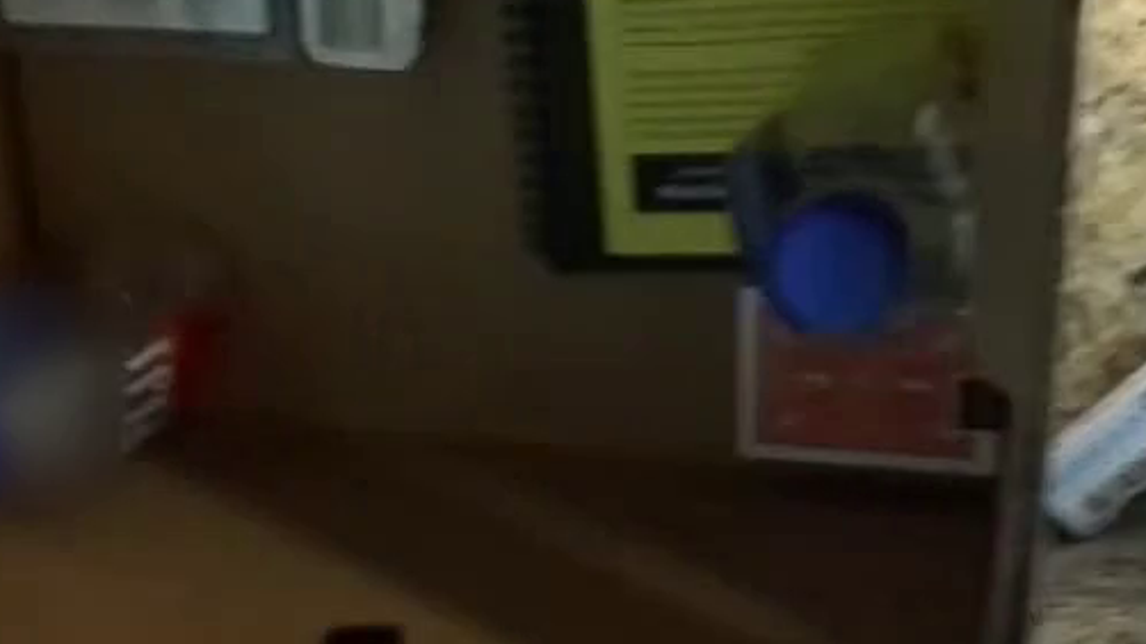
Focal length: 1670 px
Set the gripper width for the rounded blue cap at (x=838, y=240): how wide is it?
32 millimeters
